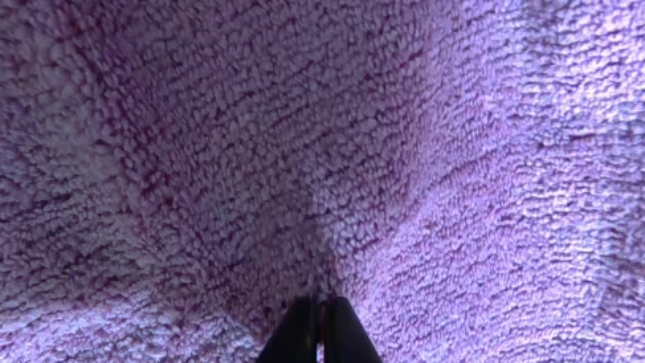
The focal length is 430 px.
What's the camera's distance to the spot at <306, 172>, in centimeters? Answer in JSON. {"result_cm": 9.2}
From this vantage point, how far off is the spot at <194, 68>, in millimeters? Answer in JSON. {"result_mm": 80}
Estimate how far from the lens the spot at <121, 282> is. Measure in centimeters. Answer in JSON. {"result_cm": 8.9}
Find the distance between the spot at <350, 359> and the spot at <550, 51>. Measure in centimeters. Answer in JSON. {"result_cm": 8.1}
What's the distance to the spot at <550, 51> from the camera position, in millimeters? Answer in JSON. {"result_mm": 98}
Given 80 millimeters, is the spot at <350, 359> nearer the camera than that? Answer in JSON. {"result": true}
